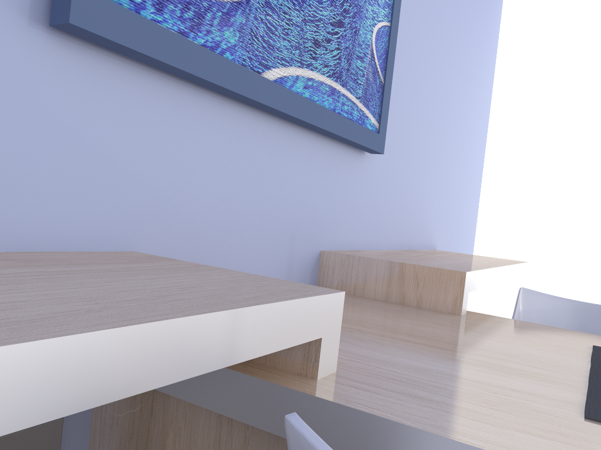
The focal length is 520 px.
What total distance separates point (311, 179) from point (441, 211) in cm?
142

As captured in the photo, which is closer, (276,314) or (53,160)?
(276,314)

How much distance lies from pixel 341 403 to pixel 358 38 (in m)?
1.24

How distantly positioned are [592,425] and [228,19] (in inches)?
37.6

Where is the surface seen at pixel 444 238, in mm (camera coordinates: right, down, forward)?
(802, 77, 2896)

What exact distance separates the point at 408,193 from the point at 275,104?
1.21 metres

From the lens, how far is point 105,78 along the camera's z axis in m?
0.92

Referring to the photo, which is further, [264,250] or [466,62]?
[466,62]

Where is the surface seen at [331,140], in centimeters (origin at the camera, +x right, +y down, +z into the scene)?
(10, -27, 166)

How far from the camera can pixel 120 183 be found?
3.19 ft

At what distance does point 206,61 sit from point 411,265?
32.8 inches

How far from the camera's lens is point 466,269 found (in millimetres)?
1555

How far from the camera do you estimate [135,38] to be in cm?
88

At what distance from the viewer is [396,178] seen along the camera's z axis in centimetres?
217

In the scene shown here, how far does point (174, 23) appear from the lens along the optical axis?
0.95 metres

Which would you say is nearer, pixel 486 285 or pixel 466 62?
pixel 486 285

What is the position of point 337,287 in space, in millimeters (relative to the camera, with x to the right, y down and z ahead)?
(117, 197, 1637)

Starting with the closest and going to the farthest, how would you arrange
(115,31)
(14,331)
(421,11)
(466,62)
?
(14,331) < (115,31) < (421,11) < (466,62)

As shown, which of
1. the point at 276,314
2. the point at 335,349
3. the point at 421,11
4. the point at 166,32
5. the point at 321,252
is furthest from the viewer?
the point at 421,11

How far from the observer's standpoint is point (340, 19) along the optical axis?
148 cm

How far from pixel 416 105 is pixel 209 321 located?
1.97 meters

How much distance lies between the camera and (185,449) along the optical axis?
851mm

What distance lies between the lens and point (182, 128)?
1.09 m
